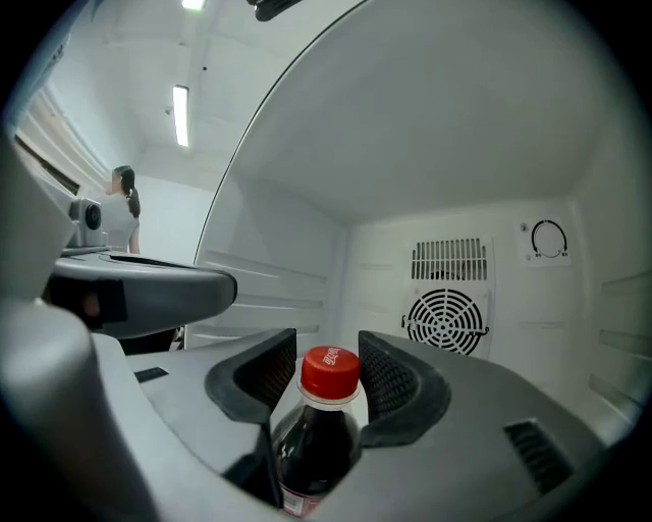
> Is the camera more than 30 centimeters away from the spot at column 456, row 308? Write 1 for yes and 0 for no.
0
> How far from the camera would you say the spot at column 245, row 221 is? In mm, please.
around 169 millimeters
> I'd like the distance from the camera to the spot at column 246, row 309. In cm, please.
around 16.6 centimeters
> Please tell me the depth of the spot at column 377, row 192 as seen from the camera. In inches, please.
around 6.5 inches
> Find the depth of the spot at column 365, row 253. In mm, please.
around 243 millimeters
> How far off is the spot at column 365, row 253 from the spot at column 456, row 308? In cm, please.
around 14.9 centimeters
